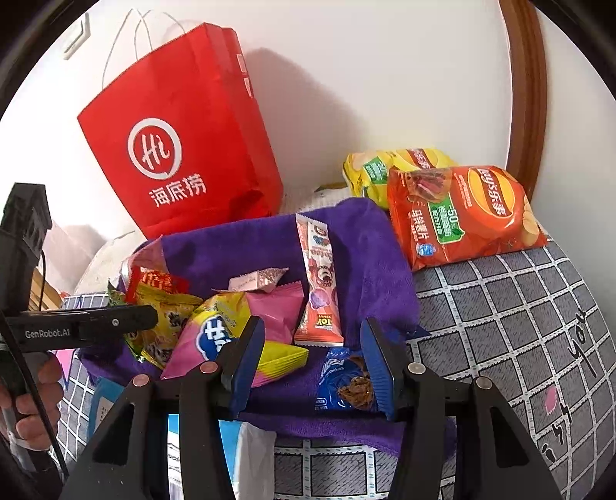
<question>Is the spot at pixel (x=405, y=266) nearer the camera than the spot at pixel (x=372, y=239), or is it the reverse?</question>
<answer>the spot at pixel (x=405, y=266)</answer>
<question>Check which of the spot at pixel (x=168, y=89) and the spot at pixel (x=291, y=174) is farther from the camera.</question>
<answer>the spot at pixel (x=291, y=174)</answer>
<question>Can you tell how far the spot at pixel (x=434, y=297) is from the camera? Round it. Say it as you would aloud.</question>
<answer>nineteen centimetres</answer>
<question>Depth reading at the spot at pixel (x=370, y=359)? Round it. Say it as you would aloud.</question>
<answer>ten centimetres</answer>
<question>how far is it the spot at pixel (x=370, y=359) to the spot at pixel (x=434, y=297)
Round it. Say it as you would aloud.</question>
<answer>twelve centimetres</answer>
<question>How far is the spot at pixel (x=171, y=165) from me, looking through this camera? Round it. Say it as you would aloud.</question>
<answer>twenty-three centimetres</answer>
